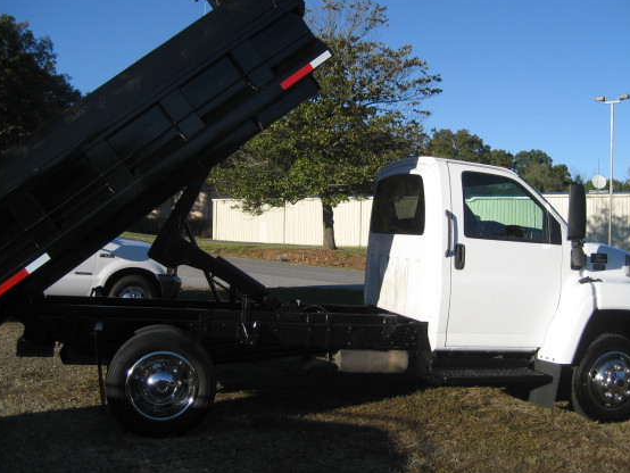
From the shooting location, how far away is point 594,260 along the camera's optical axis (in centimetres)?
617

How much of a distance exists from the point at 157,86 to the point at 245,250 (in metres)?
23.8

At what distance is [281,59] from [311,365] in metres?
2.65

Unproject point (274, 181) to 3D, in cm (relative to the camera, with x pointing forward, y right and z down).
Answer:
(2475, -147, -201)

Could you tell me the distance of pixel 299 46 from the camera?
17.0 feet

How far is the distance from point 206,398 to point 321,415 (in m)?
1.23

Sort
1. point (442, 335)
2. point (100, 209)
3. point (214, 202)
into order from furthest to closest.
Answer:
1. point (214, 202)
2. point (442, 335)
3. point (100, 209)

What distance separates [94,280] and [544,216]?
6.82m

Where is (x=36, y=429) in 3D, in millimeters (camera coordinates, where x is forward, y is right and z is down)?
(5465, -2206, 1530)

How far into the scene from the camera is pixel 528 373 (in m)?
5.92

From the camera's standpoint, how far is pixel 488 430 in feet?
19.1

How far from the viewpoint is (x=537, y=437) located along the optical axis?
5.68 metres

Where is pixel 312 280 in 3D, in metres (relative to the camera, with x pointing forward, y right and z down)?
(18.18, -0.07, 1.17)

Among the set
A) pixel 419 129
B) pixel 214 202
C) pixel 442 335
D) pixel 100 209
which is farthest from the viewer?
pixel 214 202

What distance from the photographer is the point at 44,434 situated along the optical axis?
5329 mm

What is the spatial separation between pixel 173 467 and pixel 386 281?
9.05 ft

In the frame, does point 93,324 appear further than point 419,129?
No

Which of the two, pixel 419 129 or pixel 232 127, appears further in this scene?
pixel 419 129

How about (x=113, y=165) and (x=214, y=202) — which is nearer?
(x=113, y=165)

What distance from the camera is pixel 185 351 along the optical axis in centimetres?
527

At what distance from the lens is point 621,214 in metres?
39.1

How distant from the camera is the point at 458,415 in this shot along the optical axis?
624 centimetres

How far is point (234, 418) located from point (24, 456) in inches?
67.2
